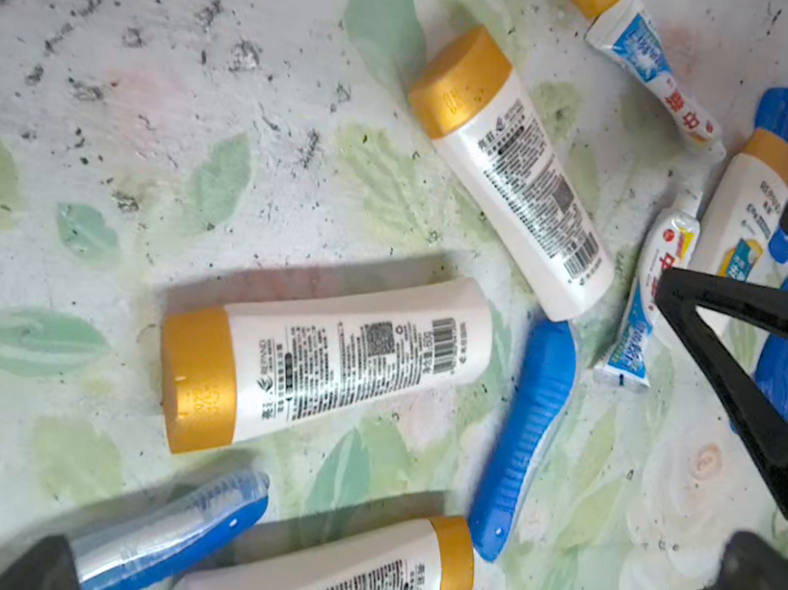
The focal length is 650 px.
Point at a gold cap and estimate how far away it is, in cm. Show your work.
Pixel: (197, 333)
Opposite edges: (194, 312), (203, 450)
Size in the image = √((203 − 194)² + (450 − 312)²) = 138 px
Physical size ≈ 3.9 cm
Distance from the camera = focal length × physical size / size in the image = 650 × 3.9 / 138 = 18.4 cm
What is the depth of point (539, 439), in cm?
28.0
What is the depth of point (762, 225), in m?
0.33
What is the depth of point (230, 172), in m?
0.21
